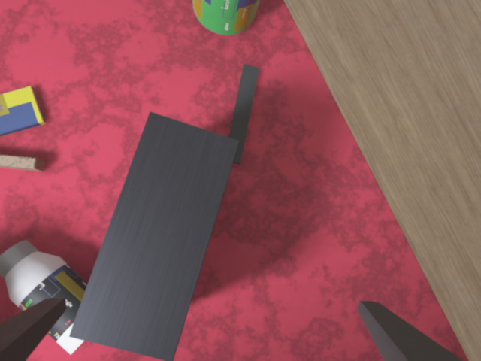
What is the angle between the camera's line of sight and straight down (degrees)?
11 degrees

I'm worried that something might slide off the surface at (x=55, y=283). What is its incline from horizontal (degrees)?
38 degrees

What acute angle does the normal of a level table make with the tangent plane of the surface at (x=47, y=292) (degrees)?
73 degrees

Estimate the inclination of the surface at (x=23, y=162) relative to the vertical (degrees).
89 degrees

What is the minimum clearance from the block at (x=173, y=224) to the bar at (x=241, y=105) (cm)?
0.9 cm

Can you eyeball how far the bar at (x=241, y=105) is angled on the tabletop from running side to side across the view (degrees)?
79 degrees

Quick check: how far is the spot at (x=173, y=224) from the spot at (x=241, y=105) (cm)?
17.4 cm

